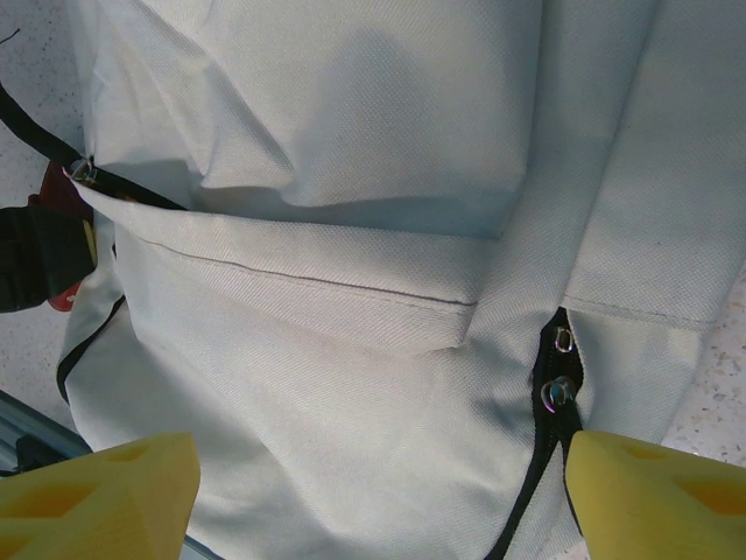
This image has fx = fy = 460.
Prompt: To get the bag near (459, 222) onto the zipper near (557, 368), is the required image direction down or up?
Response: down

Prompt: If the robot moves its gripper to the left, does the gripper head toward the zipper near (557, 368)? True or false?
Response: false

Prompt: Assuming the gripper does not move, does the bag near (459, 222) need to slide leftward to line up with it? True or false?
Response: true

